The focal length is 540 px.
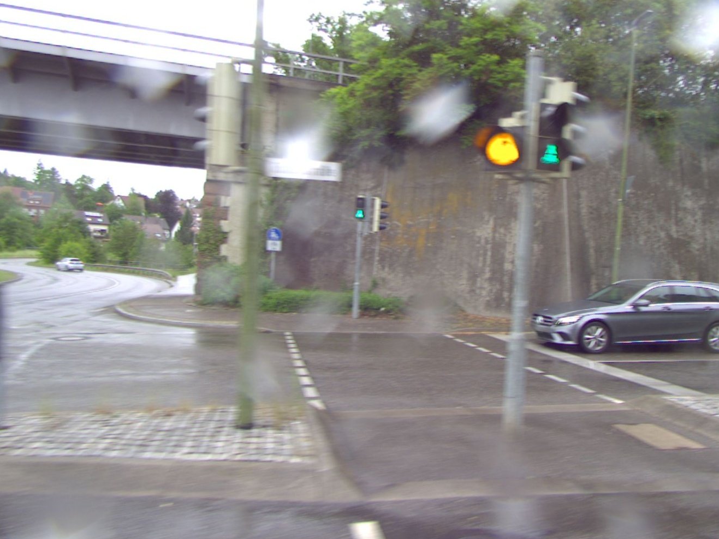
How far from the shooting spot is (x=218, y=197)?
65.6 feet

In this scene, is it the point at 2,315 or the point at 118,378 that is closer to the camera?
the point at 2,315

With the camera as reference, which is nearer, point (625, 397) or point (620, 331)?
point (625, 397)

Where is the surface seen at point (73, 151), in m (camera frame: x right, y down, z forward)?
(-13.09, -5.19, 25.13)

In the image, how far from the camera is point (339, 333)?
15463 millimetres

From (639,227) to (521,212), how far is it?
12.7 m

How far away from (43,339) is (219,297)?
722cm

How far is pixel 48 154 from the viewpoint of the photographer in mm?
26268

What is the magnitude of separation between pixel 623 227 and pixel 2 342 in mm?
15326

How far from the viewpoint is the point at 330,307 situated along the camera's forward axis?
15433 mm

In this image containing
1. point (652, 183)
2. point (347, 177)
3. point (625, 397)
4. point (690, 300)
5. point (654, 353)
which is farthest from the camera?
point (347, 177)

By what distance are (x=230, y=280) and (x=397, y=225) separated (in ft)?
18.4

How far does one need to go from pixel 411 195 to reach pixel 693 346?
8.64 m

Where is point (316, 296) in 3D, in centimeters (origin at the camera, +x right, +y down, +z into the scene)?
(-125, 76, 1576)

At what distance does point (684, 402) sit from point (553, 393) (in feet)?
4.84

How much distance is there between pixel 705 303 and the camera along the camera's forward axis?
36.3ft

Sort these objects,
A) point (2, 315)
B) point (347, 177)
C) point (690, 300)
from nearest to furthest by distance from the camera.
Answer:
1. point (2, 315)
2. point (690, 300)
3. point (347, 177)

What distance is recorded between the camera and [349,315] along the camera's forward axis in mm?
14872

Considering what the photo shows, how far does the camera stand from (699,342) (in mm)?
11187

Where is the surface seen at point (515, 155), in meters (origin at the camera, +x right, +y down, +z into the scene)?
(1.31, -0.92, 4.53)

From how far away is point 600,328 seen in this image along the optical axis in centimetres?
1057

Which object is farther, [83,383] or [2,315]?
[83,383]

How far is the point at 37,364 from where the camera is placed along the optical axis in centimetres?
824
